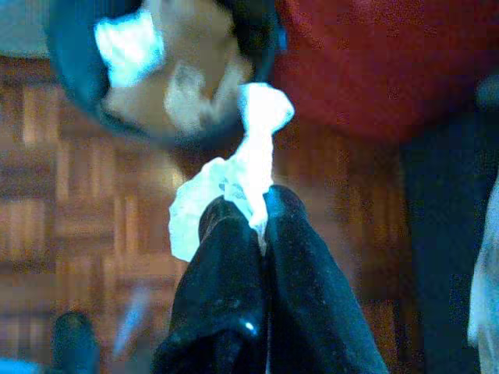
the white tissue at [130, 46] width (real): 9.1 cm.
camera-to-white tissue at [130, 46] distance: 46.1 cm.
